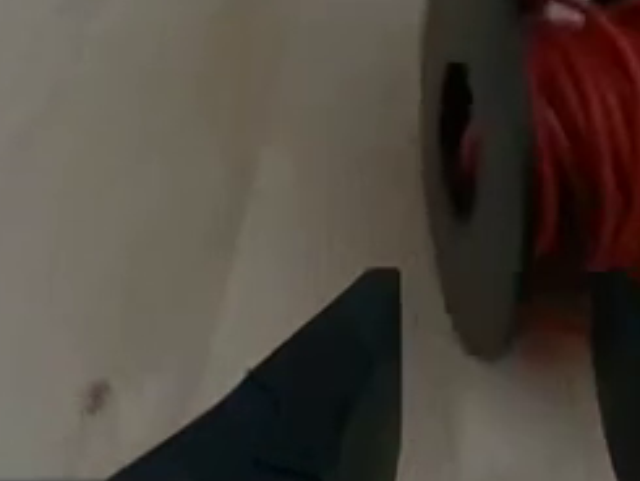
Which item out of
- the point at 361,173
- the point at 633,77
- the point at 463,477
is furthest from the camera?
the point at 361,173

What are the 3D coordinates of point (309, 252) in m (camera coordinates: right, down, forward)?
(-0.001, 0.002, 0.157)

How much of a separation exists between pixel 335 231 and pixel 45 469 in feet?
0.200

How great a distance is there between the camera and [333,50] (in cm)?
18.3

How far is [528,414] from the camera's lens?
14.1 centimetres

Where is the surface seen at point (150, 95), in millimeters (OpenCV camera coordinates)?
(-34, -30, 176)

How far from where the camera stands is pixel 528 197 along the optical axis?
11.3cm

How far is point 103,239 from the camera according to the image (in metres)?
0.159

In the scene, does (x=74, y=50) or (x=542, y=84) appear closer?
(x=542, y=84)

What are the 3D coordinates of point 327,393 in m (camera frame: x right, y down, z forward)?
(0.001, 0.013, 0.073)

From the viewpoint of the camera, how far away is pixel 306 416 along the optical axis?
0.069 meters

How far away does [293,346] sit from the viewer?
0.274 feet

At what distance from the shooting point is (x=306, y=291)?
15.3cm

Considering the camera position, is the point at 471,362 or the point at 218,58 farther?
the point at 218,58

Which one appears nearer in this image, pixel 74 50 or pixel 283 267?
pixel 283 267

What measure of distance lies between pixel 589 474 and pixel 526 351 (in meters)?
0.023

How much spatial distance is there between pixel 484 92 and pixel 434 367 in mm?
49

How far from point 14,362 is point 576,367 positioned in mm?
94

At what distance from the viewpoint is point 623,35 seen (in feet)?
0.385

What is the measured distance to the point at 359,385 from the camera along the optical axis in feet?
0.244

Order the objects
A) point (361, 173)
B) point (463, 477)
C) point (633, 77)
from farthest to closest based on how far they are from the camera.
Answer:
point (361, 173) > point (463, 477) > point (633, 77)

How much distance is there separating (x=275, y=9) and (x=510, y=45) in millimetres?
86
